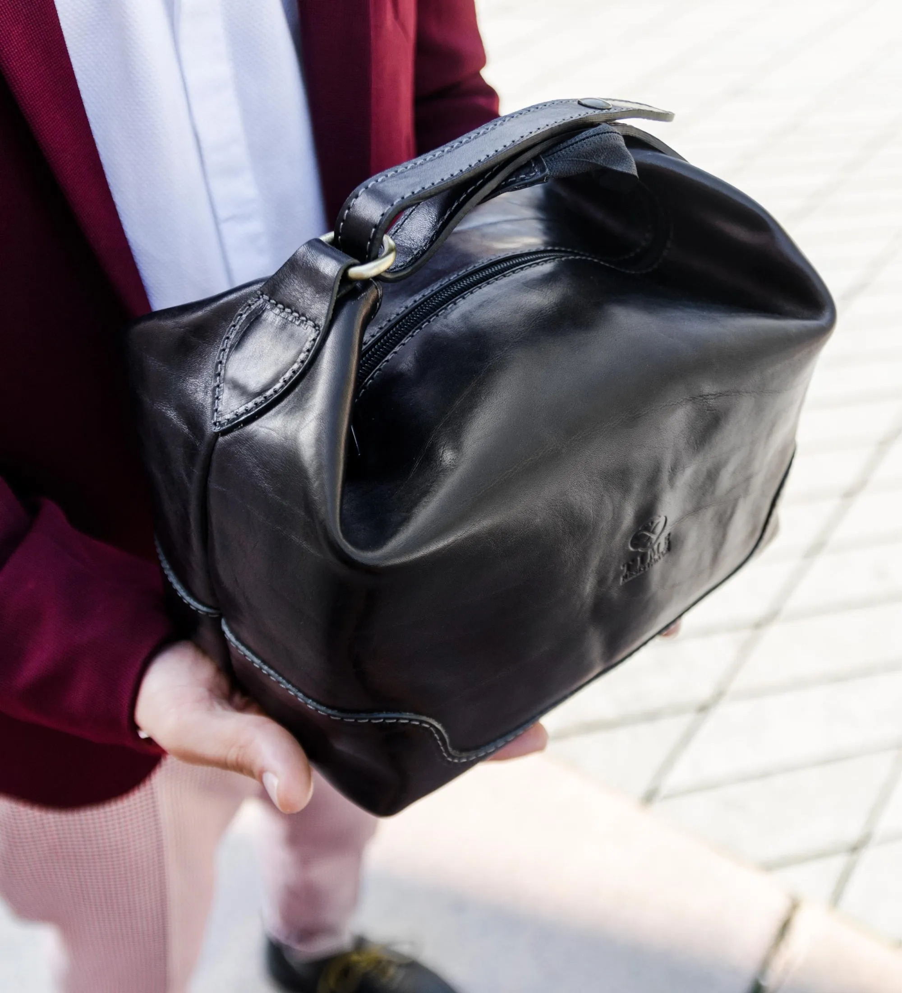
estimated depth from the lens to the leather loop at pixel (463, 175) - 0.524 m
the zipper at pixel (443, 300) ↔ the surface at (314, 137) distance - 0.115 m
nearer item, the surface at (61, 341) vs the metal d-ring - the metal d-ring
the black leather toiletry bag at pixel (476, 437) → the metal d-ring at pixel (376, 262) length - 0.075 m
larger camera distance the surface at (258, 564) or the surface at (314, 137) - the surface at (314, 137)
